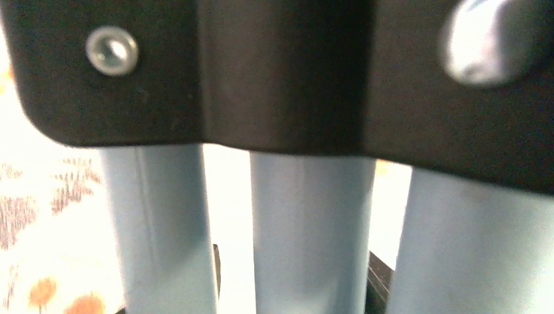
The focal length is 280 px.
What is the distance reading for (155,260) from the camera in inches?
2.25

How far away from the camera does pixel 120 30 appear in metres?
0.043

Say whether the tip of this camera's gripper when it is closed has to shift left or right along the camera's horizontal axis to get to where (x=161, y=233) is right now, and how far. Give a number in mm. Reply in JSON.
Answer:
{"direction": "left", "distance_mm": 25}

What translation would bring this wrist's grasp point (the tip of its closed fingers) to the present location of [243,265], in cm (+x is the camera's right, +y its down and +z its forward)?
(-3.6, 7.1, 17.9)

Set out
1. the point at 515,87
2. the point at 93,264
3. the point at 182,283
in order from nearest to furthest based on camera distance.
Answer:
the point at 515,87
the point at 182,283
the point at 93,264

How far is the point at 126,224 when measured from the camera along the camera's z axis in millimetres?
55

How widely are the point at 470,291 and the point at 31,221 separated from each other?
1.096ft

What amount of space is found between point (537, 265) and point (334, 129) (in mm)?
38

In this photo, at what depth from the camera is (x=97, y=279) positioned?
240 millimetres

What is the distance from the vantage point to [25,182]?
276 millimetres

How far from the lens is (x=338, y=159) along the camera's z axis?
0.164 ft

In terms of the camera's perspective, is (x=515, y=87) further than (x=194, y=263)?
No

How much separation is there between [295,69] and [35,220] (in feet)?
1.044

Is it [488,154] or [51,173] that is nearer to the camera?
[488,154]

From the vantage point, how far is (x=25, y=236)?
0.247m

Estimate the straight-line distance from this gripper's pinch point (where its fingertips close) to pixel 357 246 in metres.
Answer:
0.043

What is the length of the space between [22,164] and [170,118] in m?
0.340

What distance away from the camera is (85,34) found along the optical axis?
0.138 ft

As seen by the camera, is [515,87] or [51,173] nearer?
[515,87]

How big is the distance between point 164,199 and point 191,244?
12mm

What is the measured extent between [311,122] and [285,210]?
1.8 cm

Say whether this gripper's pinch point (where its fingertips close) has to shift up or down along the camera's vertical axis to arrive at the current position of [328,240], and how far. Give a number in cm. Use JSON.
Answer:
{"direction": "up", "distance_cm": 1.8}

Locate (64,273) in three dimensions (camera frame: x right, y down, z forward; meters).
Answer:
(-0.181, 0.099, 0.237)

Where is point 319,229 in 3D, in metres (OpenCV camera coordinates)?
(0.008, 0.014, 0.054)

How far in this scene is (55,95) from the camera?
0.044m

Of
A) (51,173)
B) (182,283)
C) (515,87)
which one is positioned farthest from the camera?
(51,173)

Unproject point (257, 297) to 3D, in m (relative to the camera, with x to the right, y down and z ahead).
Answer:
(-0.005, 0.031, 0.061)
